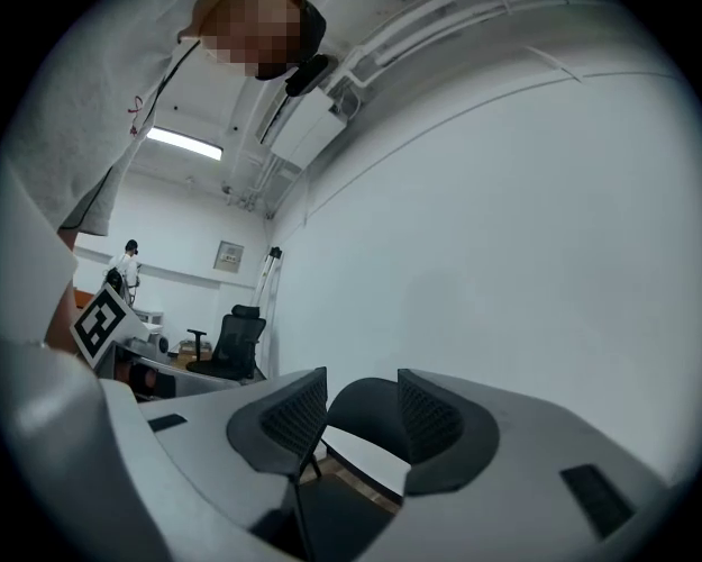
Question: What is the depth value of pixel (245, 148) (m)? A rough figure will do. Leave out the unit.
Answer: 1.8

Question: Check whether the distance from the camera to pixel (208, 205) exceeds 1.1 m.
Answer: Yes.

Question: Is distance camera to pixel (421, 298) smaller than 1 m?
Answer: Yes.

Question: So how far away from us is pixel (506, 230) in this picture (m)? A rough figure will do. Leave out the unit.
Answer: 0.5

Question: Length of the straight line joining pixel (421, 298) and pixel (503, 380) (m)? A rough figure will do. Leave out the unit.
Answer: 0.4

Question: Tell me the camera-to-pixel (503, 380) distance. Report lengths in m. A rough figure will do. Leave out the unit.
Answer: 0.4

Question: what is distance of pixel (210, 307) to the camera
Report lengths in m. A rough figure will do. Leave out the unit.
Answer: 2.5

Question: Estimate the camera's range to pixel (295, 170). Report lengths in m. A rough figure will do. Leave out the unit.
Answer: 2.3

